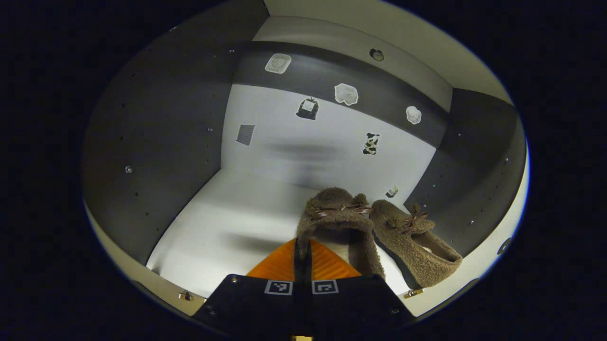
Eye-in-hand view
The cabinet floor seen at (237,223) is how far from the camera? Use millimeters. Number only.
191
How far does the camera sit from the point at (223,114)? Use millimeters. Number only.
232
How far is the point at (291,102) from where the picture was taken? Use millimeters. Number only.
233
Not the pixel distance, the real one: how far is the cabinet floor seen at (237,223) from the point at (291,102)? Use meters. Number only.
0.234
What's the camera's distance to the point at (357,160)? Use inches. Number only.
11.7
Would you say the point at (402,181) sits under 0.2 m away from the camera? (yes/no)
no
